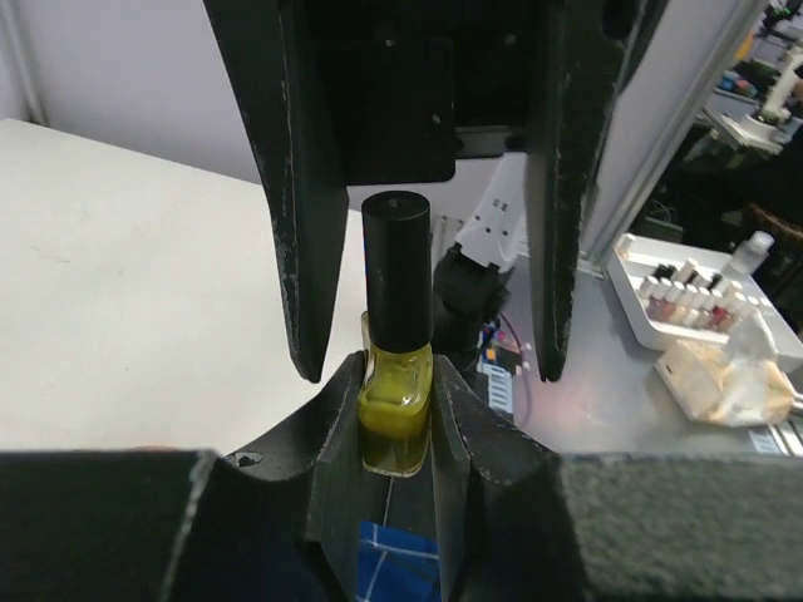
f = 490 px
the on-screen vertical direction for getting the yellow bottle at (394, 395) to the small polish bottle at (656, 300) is up
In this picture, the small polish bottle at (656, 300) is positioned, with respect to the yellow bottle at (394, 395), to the right.
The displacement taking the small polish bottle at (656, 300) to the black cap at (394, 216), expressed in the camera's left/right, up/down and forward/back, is 40 cm to the left, 1 cm up and 66 cm back.
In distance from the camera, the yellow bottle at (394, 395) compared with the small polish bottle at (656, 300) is closer.
